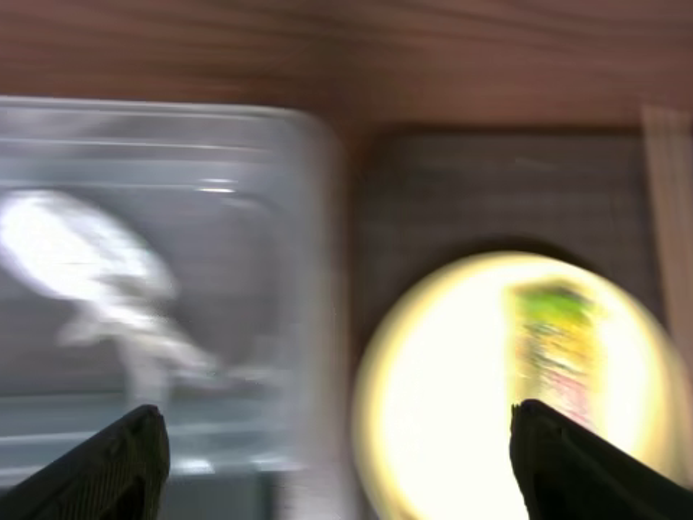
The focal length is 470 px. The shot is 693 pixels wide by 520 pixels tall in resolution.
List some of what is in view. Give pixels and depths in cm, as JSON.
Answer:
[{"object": "white plastic scrap", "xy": [85, 267], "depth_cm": 23.9}, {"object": "yellow-green plate", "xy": [520, 383], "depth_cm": 28.3}]

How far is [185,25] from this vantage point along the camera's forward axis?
27.3 centimetres

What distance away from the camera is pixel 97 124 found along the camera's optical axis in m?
0.259

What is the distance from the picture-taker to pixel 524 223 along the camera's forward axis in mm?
293

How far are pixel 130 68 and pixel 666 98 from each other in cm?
34.4

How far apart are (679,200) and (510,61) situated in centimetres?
14.3

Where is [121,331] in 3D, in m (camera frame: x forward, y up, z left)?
(0.249, -0.039, 0.121)

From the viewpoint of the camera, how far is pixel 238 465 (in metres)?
0.257

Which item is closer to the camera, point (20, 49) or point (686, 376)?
point (20, 49)

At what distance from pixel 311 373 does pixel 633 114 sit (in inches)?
10.55

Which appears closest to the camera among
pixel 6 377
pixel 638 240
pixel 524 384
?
pixel 6 377

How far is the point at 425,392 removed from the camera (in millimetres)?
274

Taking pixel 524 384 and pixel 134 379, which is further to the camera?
pixel 524 384

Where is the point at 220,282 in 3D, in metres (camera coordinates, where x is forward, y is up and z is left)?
(0.262, -0.013, 0.071)

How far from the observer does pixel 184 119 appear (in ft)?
0.879

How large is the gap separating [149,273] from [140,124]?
8.5 centimetres

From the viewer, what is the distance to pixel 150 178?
260 mm

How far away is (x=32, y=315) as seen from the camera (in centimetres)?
24.4
